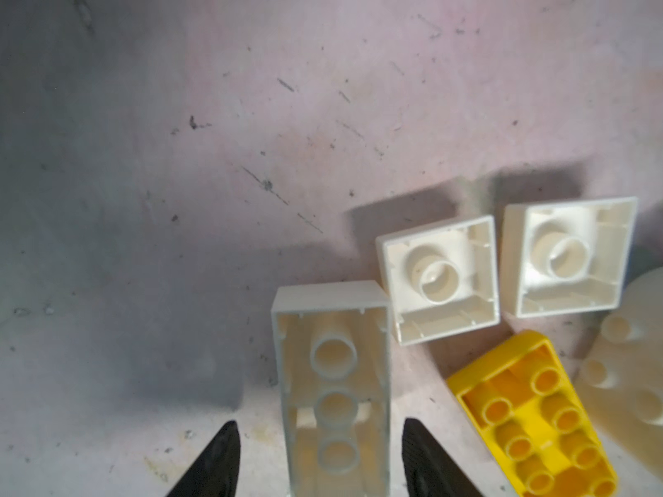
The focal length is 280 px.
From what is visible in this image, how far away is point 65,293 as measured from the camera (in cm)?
8.9

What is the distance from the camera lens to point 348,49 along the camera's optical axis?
83 mm

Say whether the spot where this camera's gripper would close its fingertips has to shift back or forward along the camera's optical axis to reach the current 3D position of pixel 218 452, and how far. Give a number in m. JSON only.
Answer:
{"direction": "back", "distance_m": 0.017}

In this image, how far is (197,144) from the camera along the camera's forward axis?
0.276 ft

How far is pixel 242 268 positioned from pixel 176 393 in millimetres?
52

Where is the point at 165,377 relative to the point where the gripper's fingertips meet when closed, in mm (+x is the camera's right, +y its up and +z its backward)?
(-56, 14, -7)

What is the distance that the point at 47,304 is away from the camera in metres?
0.089

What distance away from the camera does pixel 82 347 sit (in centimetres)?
9.2

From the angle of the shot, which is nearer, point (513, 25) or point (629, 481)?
point (513, 25)

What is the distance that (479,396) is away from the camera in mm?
86

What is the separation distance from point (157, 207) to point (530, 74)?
11.7 centimetres

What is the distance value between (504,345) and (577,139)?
2.53 inches

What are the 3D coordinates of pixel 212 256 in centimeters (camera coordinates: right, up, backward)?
(-3.9, -0.3, -9.0)

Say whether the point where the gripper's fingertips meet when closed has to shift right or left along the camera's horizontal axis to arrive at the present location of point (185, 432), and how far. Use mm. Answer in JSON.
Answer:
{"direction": "left", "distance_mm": 52}

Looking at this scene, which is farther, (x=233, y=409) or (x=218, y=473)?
(x=233, y=409)

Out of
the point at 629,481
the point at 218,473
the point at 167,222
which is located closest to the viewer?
the point at 218,473

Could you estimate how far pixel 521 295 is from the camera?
0.088 m

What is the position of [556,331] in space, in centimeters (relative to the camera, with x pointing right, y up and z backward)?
(8.3, -2.9, -10.5)

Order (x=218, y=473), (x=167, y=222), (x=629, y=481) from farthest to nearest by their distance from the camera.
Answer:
(x=629, y=481) → (x=167, y=222) → (x=218, y=473)

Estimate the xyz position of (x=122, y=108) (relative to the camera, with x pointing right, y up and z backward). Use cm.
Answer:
(-6.0, 3.7, -8.1)

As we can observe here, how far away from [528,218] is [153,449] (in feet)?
0.497

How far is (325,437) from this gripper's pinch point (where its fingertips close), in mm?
14

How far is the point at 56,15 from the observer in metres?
0.076

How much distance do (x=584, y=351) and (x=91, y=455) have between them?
0.638 feet

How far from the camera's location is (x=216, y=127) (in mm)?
84

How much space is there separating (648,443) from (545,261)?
0.059 m
